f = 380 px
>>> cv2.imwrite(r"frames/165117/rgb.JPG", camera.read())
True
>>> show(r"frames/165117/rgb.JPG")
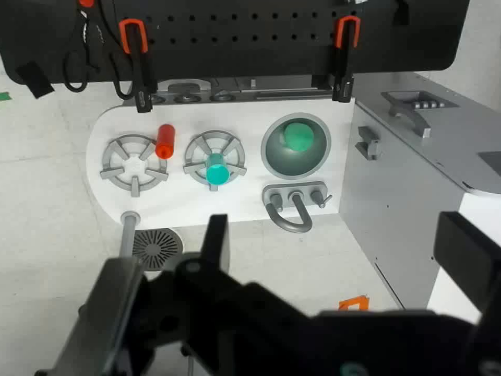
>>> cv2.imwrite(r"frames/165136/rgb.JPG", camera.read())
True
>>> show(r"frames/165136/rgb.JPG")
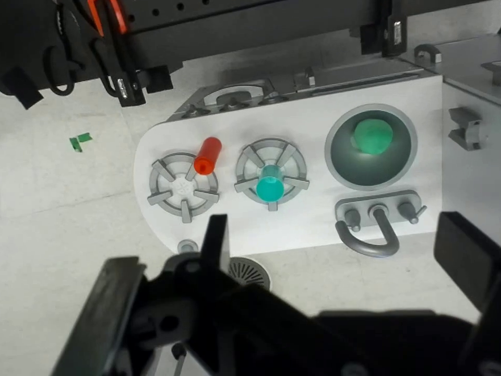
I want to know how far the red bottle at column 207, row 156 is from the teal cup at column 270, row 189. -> As the crow flies, the red bottle at column 207, row 156 to the teal cup at column 270, row 189 is 12.4 cm.
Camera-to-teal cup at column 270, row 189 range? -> The depth of the teal cup at column 270, row 189 is 68.1 cm.
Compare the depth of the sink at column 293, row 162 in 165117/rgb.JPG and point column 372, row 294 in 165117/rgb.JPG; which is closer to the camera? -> Measured from the camera, the closer of the sink at column 293, row 162 in 165117/rgb.JPG and point column 372, row 294 in 165117/rgb.JPG is the sink at column 293, row 162 in 165117/rgb.JPG.
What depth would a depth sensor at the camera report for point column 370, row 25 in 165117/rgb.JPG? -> The camera depth at point column 370, row 25 in 165117/rgb.JPG is 51.8 cm.
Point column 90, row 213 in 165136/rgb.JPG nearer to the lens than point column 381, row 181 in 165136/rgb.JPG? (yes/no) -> No
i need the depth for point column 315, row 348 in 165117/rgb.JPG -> Along the camera's viewing axis, point column 315, row 348 in 165117/rgb.JPG is 7.4 cm out.
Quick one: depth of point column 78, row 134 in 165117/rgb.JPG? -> Measured from the camera, point column 78, row 134 in 165117/rgb.JPG is 124.2 cm away.
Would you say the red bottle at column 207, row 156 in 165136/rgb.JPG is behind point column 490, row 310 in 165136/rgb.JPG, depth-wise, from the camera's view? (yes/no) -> Yes
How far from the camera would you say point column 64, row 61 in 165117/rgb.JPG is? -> Along the camera's viewing axis, point column 64, row 61 in 165117/rgb.JPG is 48.1 cm out.
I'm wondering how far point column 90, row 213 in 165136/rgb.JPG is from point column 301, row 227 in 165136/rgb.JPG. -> distance from point column 301, row 227 in 165136/rgb.JPG to point column 90, row 213 in 165136/rgb.JPG is roughly 83.9 cm
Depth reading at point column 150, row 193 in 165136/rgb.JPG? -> The depth of point column 150, row 193 in 165136/rgb.JPG is 76.9 cm.
